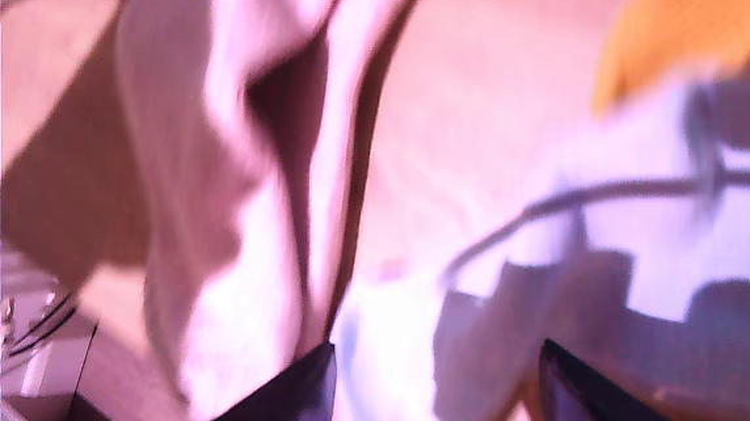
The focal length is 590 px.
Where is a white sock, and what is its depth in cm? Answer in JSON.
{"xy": [734, 219], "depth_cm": 12.7}
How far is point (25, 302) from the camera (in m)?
1.176
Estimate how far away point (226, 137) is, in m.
0.179
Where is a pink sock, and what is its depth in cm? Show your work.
Pixel: (237, 180)
Opposite edges: (118, 84), (361, 180)
Size in pixels = √((361 - 118)² + (180 - 84)²) = 261 px
Real size ≈ 8.4 cm
Depth = focal length · real size / size in pixels = 590 · 8.4 / 261 = 19.0 cm
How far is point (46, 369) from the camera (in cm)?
132.1
